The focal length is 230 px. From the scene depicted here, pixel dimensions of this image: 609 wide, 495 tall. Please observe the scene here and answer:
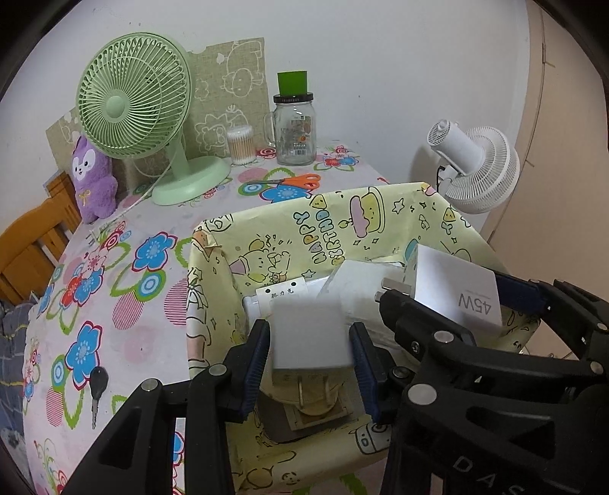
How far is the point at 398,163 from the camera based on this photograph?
646mm

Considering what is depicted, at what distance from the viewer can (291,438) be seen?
124 millimetres

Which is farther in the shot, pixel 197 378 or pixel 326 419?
pixel 326 419

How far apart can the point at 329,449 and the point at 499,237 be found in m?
1.310

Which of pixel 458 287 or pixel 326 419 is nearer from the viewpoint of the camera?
pixel 458 287

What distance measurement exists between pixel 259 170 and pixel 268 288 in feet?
1.004

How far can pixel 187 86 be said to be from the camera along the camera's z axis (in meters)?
0.214

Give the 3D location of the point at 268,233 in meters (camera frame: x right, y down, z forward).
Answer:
(-0.027, -0.023, 0.165)

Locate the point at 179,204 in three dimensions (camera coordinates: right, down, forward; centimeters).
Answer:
(-22.4, -10.8, 35.8)

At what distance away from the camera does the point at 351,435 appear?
0.232 ft

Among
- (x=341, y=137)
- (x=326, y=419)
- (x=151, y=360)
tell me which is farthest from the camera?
(x=341, y=137)

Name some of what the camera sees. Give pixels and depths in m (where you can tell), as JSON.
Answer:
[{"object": "pale green fan", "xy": [133, 95]}, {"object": "desk", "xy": [125, 267], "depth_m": 0.264}, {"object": "clear glass jar", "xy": [293, 131]}, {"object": "yellow box", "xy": [344, 224], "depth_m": 0.182}, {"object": "fuzzy purple plush", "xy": [92, 179]}, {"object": "small white charger", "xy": [309, 332], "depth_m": 0.102}]

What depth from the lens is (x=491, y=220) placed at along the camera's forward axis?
922 mm

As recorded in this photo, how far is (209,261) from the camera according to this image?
143 millimetres

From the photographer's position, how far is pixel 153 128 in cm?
23.3

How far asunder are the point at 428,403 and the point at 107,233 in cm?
51.4

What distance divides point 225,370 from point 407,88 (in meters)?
0.718

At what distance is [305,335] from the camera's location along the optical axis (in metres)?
0.101
